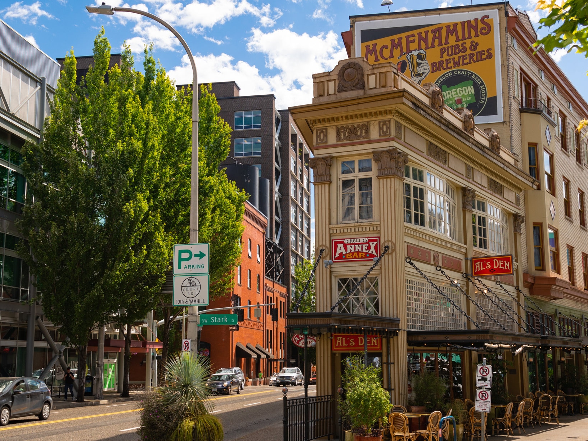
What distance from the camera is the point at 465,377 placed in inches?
927

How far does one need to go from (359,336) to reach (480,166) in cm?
1037

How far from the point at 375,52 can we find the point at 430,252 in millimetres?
12517

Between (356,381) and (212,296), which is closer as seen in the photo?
(356,381)

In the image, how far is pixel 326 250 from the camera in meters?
20.1

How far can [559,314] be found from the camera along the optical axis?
32.9m

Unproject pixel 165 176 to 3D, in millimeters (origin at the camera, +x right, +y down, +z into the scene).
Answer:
(-6534, -2232, 34480)

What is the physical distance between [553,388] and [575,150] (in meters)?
15.0

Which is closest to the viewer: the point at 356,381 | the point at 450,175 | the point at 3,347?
the point at 356,381

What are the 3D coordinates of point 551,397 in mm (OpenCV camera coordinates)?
(9417, 6456, 24569)

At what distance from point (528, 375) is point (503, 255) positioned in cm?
755

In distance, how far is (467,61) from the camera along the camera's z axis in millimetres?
30426

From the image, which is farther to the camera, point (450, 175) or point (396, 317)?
point (450, 175)

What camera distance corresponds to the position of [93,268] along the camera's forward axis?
3245cm

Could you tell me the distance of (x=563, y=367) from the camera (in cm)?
3373

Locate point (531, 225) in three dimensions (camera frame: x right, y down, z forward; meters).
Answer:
(10.91, 0.23, 31.01)

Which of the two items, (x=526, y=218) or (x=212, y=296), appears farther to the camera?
(x=212, y=296)

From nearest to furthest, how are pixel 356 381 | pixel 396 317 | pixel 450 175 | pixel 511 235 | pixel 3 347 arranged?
pixel 356 381, pixel 396 317, pixel 450 175, pixel 511 235, pixel 3 347

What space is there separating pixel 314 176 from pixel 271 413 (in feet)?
37.2

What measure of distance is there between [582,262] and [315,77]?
23532 mm

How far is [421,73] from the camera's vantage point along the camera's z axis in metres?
30.5

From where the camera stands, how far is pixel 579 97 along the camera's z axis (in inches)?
1601

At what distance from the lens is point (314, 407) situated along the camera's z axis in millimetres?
17354
